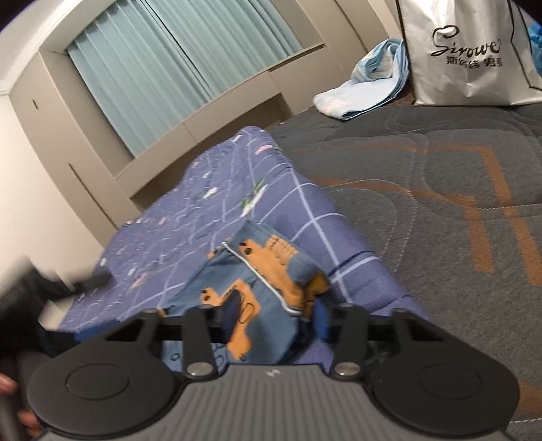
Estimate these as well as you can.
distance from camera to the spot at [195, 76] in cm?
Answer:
Close to 175 cm.
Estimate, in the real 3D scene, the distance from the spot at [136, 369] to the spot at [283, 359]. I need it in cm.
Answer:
Estimated: 10 cm.
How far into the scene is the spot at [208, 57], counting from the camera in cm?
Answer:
It's about 168 cm away.
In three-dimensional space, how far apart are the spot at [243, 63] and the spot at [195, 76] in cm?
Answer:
42 cm
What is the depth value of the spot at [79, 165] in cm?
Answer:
About 150 cm from the camera.
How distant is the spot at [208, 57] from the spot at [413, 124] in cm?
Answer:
Looks like 201 cm.
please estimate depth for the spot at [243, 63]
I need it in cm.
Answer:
The camera is 175 cm from the spot at [243, 63].
